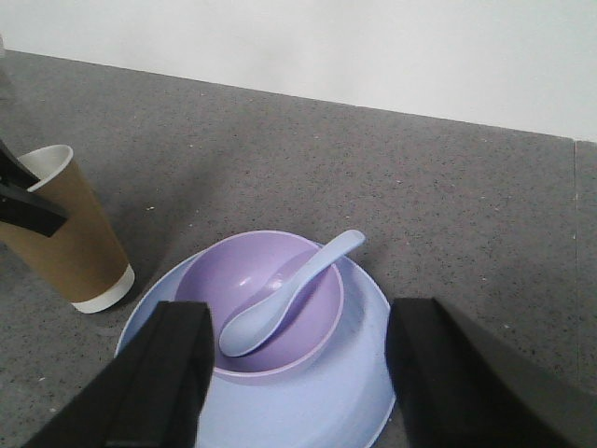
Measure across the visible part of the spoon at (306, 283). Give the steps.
Real size ≈ 14.9 cm
Edges: (222, 351), (365, 237)
Size in pixels = √((365 − 222)² + (351 − 237)²) = 183 px
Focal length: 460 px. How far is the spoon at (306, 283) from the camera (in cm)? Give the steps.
Depth = focal length × real size ÷ size in pixels = 460 × 14.9 ÷ 183 = 37.5 cm
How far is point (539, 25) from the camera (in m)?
0.50
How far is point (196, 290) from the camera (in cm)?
38.8
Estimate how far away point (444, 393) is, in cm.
8.6
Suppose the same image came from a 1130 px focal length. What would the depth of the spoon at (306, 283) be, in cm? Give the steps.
Depth = focal length × real size ÷ size in pixels = 1130 × 14.9 ÷ 183 = 92.0 cm
